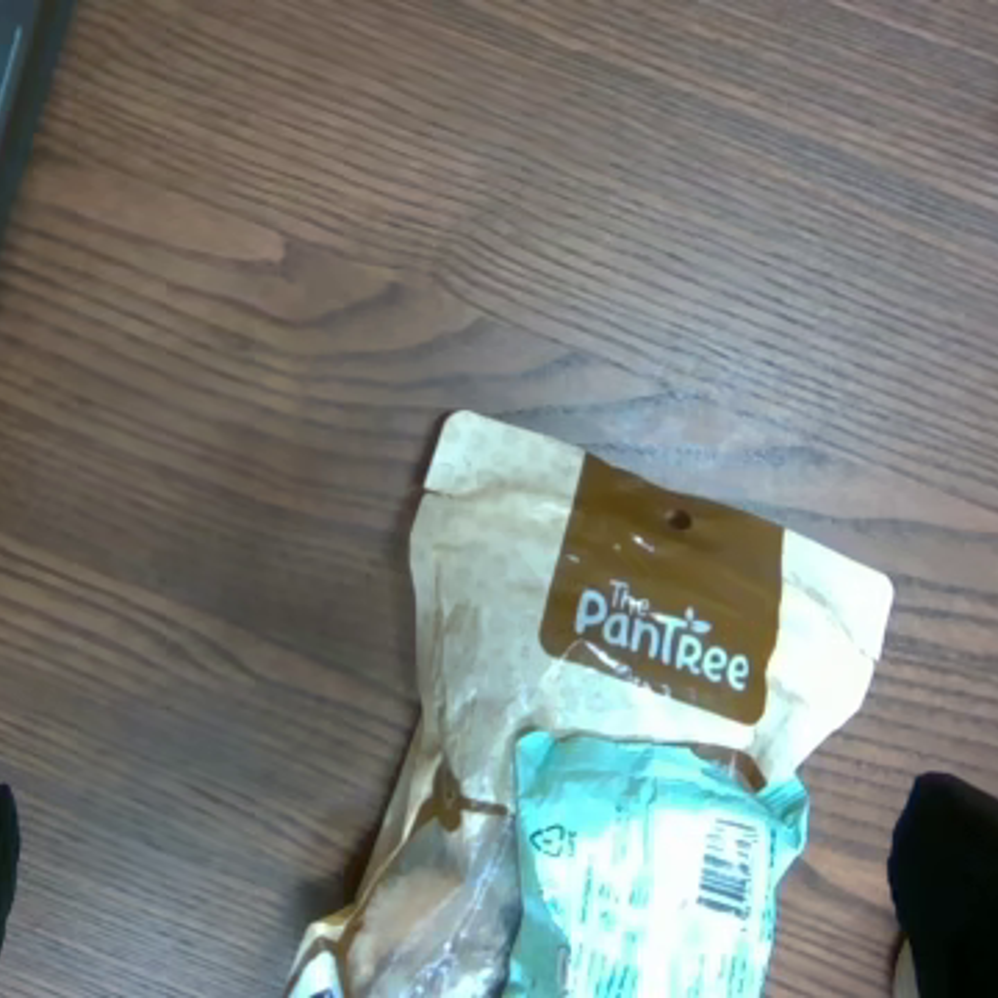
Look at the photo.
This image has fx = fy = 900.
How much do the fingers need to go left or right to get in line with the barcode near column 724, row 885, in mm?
Close to 77 millimetres to the right.
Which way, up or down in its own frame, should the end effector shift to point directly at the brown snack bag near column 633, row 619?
Go down.
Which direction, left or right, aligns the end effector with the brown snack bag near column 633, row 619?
Right, judging by the image.
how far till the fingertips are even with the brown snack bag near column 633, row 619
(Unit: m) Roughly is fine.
The brown snack bag near column 633, row 619 is 0.15 metres ahead.
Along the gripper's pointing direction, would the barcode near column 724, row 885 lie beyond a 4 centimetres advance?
Yes
